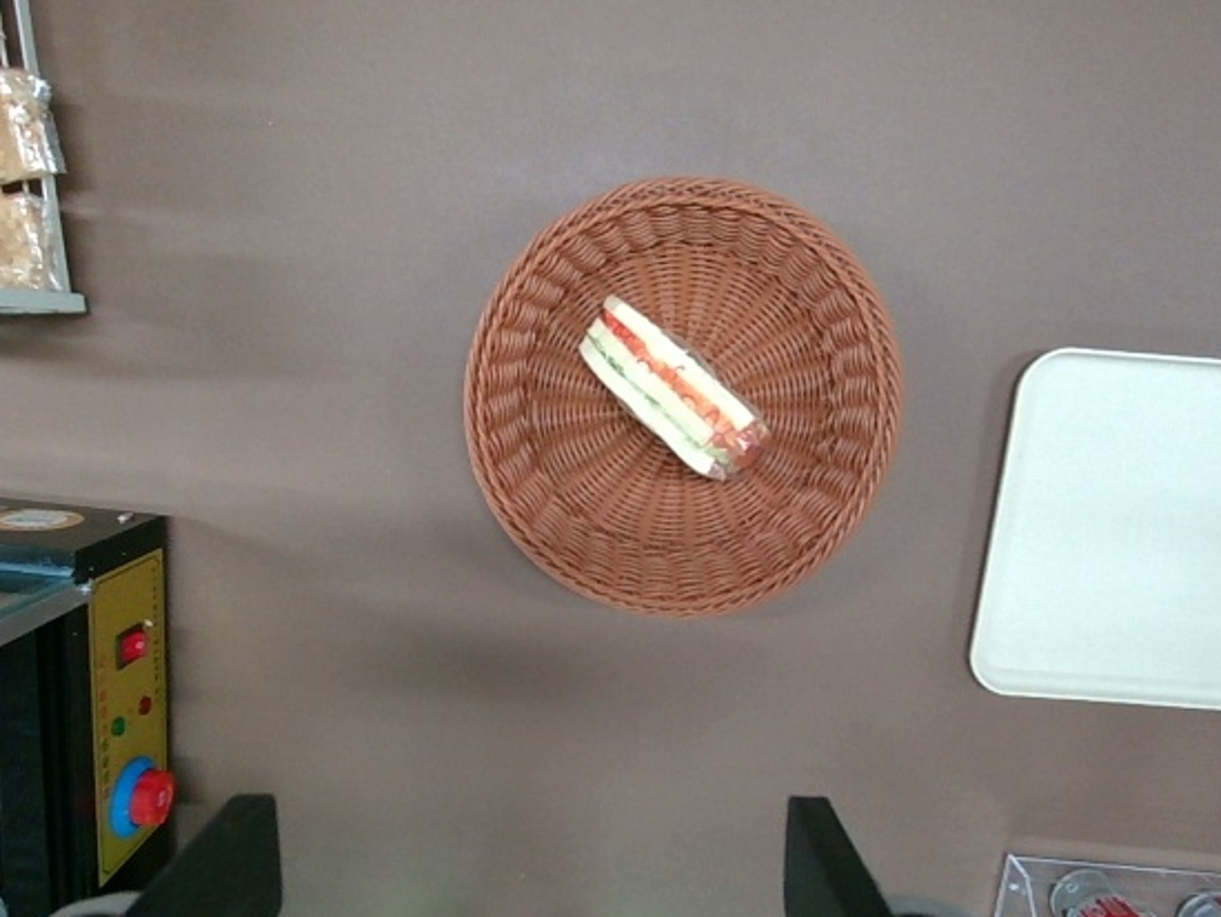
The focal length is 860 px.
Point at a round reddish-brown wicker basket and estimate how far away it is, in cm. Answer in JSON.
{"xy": [738, 271], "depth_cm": 59.7}
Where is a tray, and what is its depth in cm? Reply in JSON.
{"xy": [1146, 556], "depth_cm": 64.6}
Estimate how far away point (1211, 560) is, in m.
0.645
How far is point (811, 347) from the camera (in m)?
0.607
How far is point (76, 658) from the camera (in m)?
0.555
